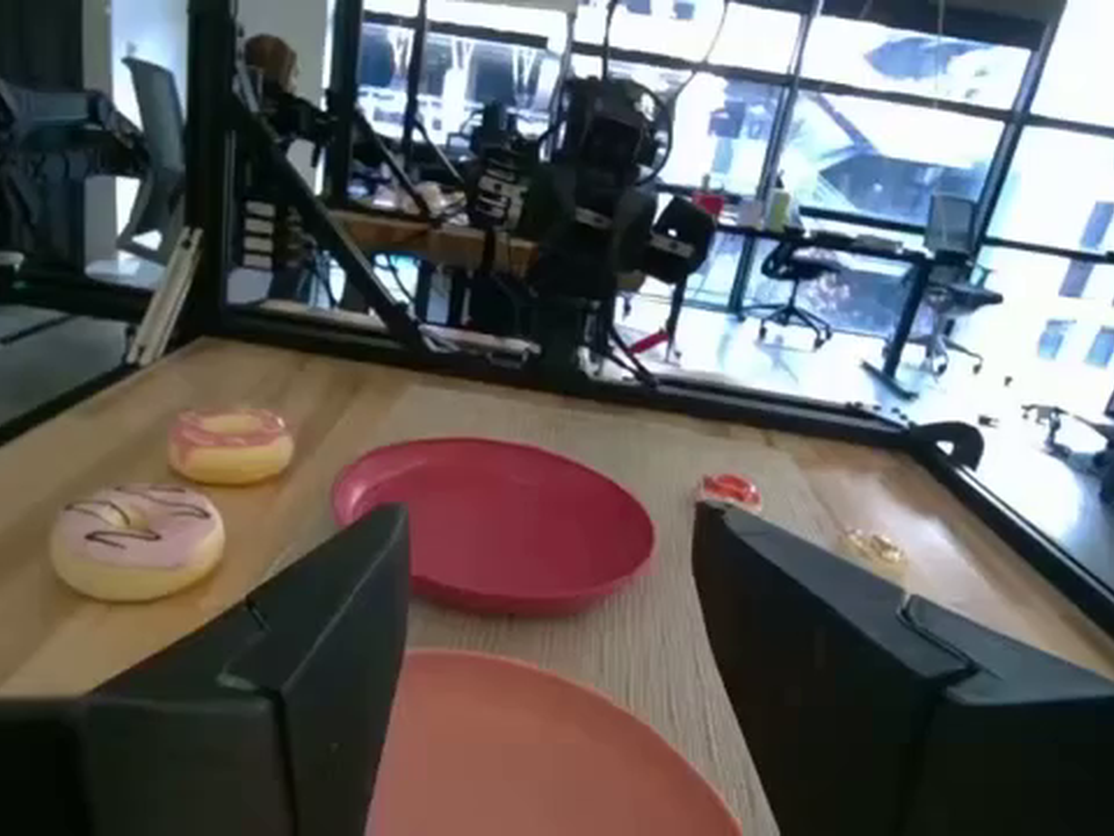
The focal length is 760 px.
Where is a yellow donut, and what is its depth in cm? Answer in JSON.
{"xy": [230, 449], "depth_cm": 48.1}
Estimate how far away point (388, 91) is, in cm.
347.1
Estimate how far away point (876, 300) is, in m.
4.223
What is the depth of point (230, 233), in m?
0.733
